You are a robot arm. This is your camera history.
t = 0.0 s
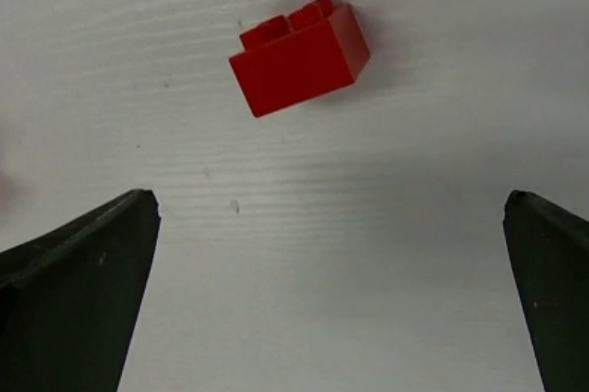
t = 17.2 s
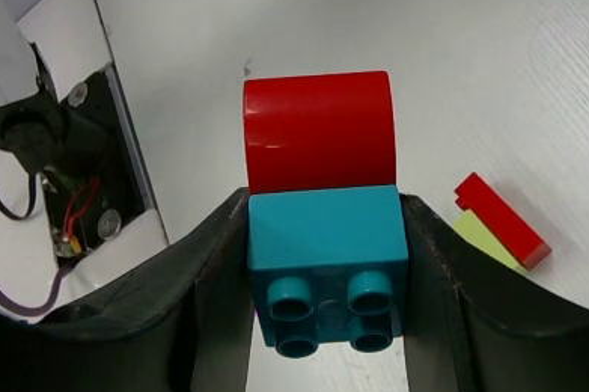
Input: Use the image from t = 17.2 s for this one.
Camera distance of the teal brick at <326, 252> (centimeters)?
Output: Its depth is about 11.6 centimeters.
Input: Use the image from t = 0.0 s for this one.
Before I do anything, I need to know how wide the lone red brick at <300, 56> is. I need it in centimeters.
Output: Something like 4.0 centimeters.
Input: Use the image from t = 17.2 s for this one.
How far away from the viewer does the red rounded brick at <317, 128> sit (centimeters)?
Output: Approximately 12.5 centimeters.
